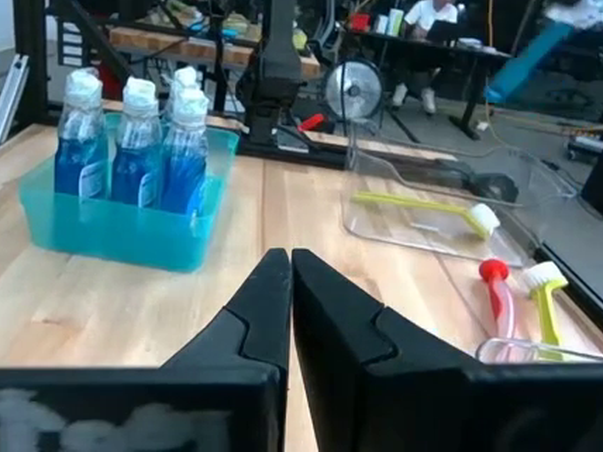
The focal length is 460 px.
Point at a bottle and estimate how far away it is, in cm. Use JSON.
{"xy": [137, 158], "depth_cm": 40.5}
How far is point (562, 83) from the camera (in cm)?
441.5
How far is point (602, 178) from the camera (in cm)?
325.3
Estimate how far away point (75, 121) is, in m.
0.397
